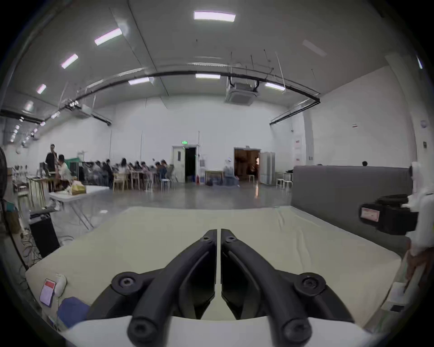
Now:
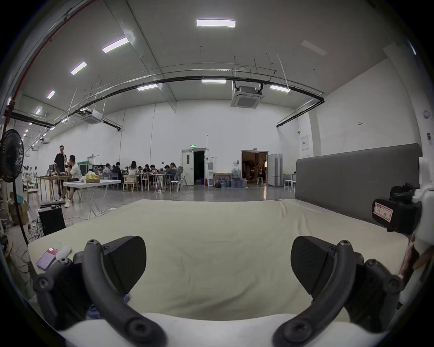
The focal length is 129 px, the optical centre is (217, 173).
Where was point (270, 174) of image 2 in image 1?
[262, 173]
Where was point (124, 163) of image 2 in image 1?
[114, 159]
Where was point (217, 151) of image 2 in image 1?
[209, 147]
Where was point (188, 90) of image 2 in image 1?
[181, 84]
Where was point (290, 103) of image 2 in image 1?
[284, 101]
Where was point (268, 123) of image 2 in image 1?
[261, 120]
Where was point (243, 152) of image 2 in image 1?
[236, 149]
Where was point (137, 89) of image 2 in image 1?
[129, 83]
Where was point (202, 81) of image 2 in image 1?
[196, 76]
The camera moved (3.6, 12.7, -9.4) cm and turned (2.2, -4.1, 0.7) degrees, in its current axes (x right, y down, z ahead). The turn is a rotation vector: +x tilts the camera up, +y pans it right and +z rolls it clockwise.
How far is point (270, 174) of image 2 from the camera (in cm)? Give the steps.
Match in image 1: (262, 173)
Lens distortion: small
Corrected for the turn = (262, 173) rotated by (-2.2, 4.1, -0.7) degrees = (273, 177)
Shift in x = 273 − 270 = 3 px, too small to triangulate
Estimated depth ≈ 689.5 cm
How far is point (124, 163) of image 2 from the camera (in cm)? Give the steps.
Match in image 1: (114, 159)
Lens distortion: too large to triangulate
Estimated depth ≈ 690.1 cm
